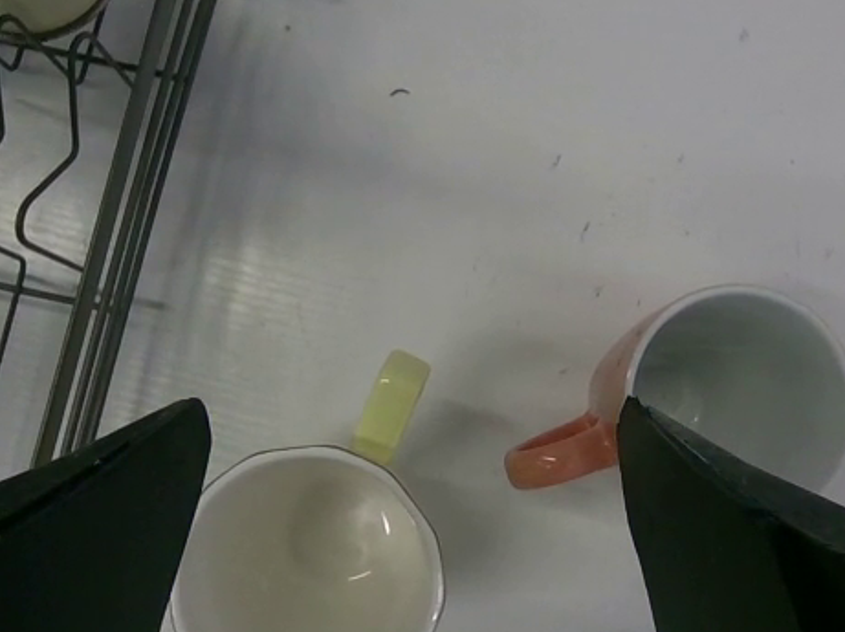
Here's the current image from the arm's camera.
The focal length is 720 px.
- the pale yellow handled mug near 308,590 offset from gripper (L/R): 50 mm to the left
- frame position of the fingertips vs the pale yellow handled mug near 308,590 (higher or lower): Higher
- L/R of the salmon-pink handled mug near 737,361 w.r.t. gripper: Right
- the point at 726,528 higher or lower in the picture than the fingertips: Lower
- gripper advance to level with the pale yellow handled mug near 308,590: 28 mm
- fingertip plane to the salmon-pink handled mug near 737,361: 96 mm
